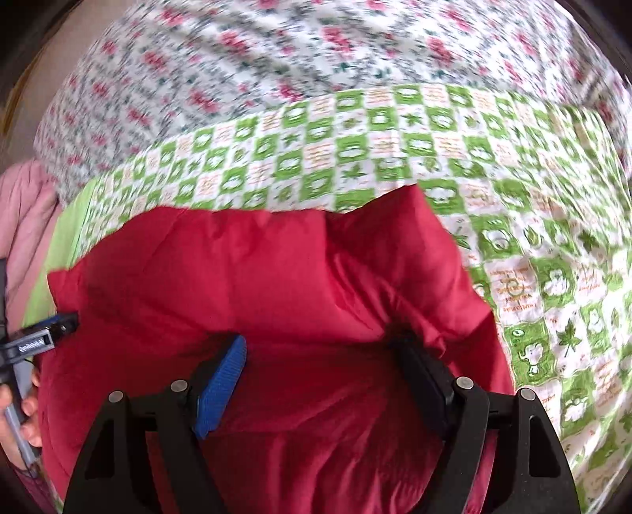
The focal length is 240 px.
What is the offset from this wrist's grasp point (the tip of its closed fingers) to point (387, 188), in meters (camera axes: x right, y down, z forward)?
(0.062, -0.114, 0.086)

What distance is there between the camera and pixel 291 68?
0.257 m

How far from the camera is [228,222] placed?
4.78 inches

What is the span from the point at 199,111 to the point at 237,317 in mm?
389

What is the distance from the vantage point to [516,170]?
19.2 cm

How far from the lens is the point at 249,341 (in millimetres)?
114

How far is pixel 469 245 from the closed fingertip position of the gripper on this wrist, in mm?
132

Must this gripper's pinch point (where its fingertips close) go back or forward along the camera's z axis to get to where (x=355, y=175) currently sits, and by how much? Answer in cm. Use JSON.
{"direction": "forward", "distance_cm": 10.9}

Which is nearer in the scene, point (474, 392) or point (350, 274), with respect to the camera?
point (474, 392)

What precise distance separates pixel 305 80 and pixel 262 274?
0.328 m

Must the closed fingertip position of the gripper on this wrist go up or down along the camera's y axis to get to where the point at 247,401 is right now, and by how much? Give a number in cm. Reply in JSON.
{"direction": "down", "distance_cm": 2.3}

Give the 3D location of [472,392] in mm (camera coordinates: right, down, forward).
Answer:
(51, 41, 63)

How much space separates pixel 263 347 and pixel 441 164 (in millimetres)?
232

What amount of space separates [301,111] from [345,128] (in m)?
0.079

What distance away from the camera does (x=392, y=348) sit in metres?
0.108

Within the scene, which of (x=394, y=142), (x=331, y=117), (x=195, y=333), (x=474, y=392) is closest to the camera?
(x=474, y=392)

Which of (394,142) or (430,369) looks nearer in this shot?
(430,369)

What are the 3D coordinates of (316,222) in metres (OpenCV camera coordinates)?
(-0.002, -0.024, 0.120)

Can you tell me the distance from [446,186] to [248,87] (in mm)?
318

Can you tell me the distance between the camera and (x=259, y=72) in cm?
26.3

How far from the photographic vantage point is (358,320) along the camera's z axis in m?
0.107

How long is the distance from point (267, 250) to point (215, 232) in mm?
32

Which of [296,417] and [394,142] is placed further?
[394,142]

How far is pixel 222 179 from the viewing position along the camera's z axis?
0.298 metres

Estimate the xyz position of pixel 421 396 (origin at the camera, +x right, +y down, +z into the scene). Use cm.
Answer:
(3.8, 4.8, 7.8)

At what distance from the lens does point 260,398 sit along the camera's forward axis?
0.313 ft

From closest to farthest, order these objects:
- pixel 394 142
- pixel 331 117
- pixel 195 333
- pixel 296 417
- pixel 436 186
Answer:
pixel 296 417 < pixel 195 333 < pixel 436 186 < pixel 394 142 < pixel 331 117
